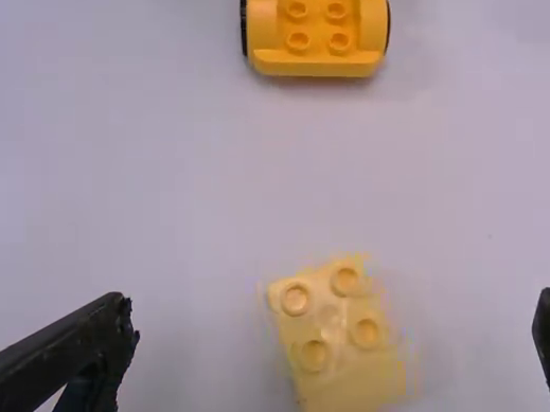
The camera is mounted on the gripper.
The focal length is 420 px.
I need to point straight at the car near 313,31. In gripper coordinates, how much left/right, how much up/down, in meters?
Left 0.008 m, then up 0.047 m.
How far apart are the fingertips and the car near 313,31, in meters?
0.114 m.
